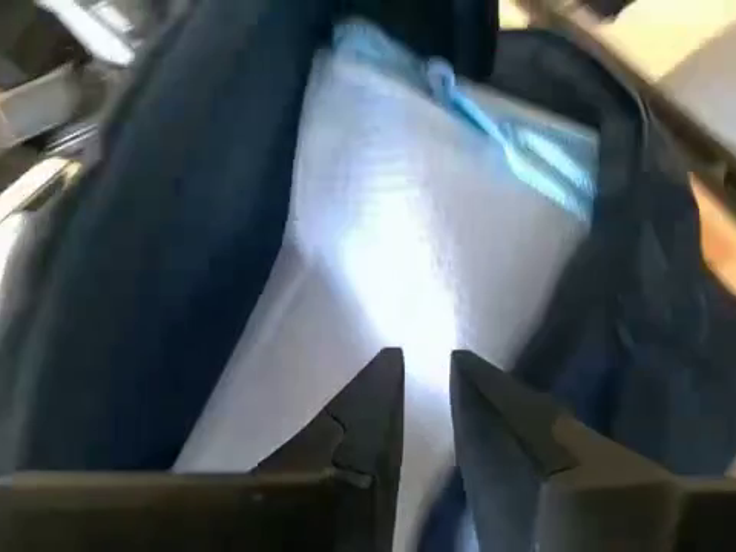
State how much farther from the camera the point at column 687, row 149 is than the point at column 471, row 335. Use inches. 1.8 in.
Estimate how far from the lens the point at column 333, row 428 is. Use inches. 2.6 in.
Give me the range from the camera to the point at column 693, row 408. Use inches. 6.2 in.
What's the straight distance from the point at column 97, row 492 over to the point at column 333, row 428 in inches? 1.4 in.
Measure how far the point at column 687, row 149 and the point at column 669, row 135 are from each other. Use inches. 0.5 in.
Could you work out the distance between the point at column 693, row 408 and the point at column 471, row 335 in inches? 3.0 in.
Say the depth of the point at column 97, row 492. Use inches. 1.3 in.
